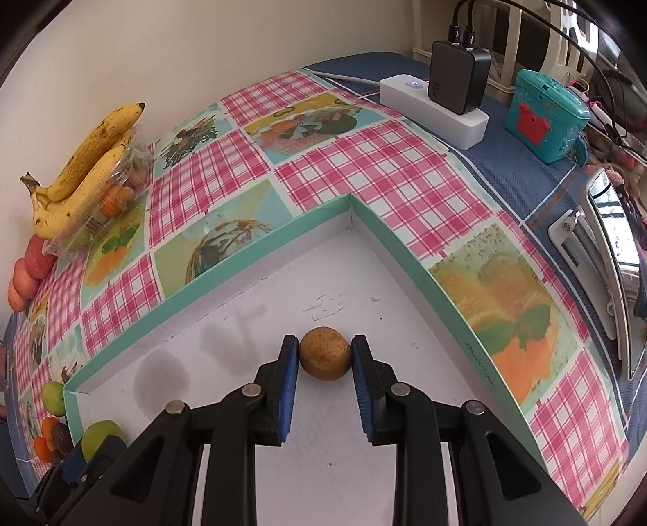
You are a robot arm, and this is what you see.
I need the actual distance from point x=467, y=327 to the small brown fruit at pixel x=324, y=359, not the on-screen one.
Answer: Somewhere around 6.6 cm.
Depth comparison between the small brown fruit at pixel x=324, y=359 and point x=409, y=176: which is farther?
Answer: Point x=409, y=176 sits farther back.
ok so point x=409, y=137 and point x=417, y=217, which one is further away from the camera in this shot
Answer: Point x=409, y=137 is deeper.
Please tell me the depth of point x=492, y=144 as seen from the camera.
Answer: I'd say 18.8 cm.
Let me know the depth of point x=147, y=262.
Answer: It's roughly 17.3 cm from the lens.
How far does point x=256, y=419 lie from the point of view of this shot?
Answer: It's 6.3 cm away.
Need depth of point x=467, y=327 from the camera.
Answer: Close to 9.6 cm.
